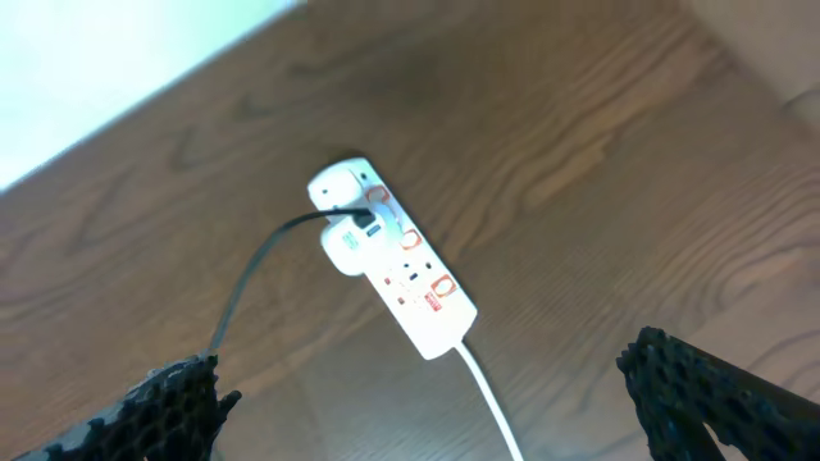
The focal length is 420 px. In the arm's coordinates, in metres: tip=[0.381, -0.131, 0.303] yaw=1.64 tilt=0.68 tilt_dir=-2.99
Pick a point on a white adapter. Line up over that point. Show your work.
White adapter: pixel (341, 192)
Where the gripper would land: (427, 345)
Offset right in the picture ≈ -0.082 m
Offset up in the picture ≈ 0.143 m
Picture right, in the arm's axes = (cos(yaw), sin(yaw)) = (cos(1.64), sin(1.64)) = (-0.069, 0.998)
Picture up, in the arm's axes = (-sin(yaw), cos(yaw)) = (-0.998, -0.069)
Move = offset right × picture right + offset up × picture up = -0.082 × (-0.069, 0.998) + 0.143 × (-0.998, -0.069) = (-0.137, -0.092) m
Goal = tip + move = (0.381, -0.131) + (-0.137, -0.092) = (0.244, -0.223) m
Distance to move = √((-0.137)² + (-0.092)²) = 0.165 m
Lined up already (within 0.02 m)? 0.165 ≥ 0.02, so no
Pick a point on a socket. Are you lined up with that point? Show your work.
Socket: pixel (399, 282)
Where the gripper would land: (427, 345)
Offset right in the picture ≈ -0.025 m
Offset up in the picture ≈ 0.057 m
Picture right, in the arm's axes = (cos(yaw), sin(yaw)) = (cos(1.64), sin(1.64)) = (-0.069, 0.998)
Picture up, in the arm's axes = (-sin(yaw), cos(yaw)) = (-0.998, -0.069)
Move = offset right × picture right + offset up × picture up = -0.025 × (-0.069, 0.998) + 0.057 × (-0.998, -0.069) = (-0.055, -0.029) m
Goal = tip + move = (0.381, -0.131) + (-0.055, -0.029) = (0.326, -0.160) m
Distance to move = √((-0.055)² + (-0.029)²) = 0.062 m
Lined up (within 0.02 m)? 0.062 ≥ 0.02, so no
